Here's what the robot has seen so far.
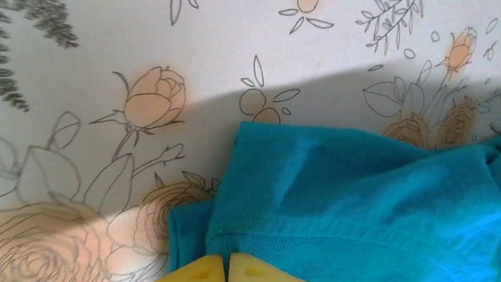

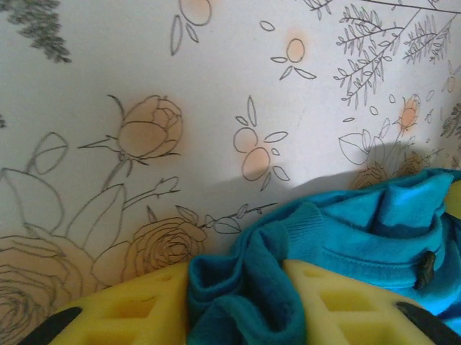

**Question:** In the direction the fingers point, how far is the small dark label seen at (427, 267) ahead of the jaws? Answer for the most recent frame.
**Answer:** 0.027 meters

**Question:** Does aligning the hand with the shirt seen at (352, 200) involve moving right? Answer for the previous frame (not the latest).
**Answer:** yes

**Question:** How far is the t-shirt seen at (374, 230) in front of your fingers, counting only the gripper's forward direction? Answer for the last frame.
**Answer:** 0.036 meters

